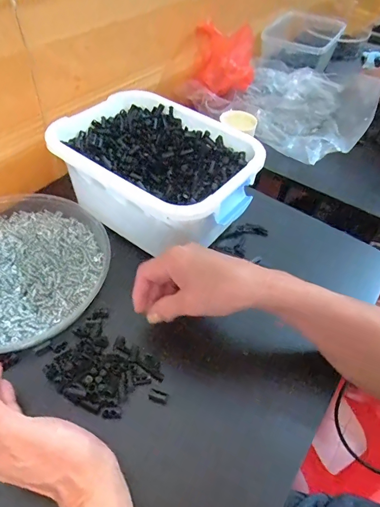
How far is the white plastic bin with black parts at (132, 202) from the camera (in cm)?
49.1
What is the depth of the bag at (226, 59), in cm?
69.0
